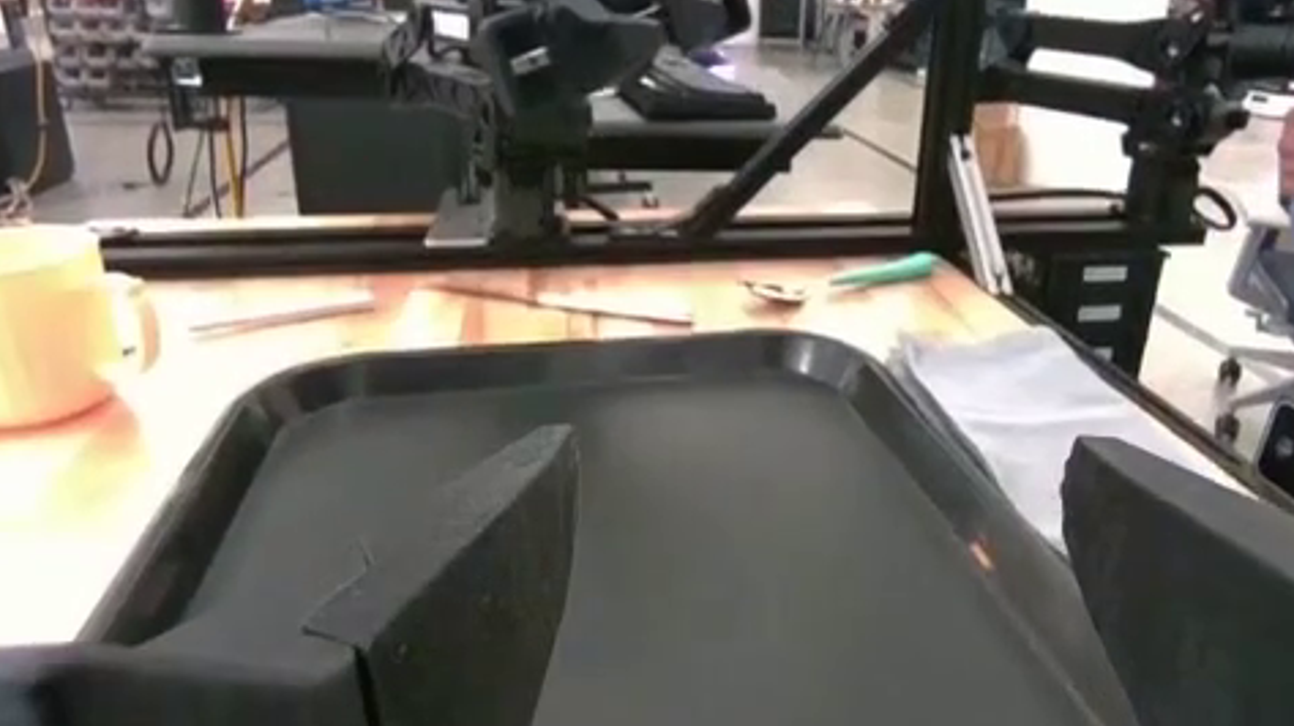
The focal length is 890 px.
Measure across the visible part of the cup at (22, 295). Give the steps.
True span ≈ 10.6 cm
Opposite edges: (0, 229), (64, 415)
Apparent span = √((64 − 0)² + (415 − 229)²) = 197 px
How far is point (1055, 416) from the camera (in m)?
0.506
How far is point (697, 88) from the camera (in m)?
1.057
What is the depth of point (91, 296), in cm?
46.3
